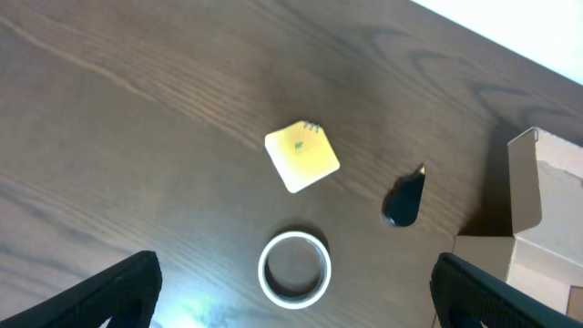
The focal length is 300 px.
**Question:** How far from the tips of my gripper is the white tape roll seen at column 298, row 302?
**Answer:** roughly 11.7 inches

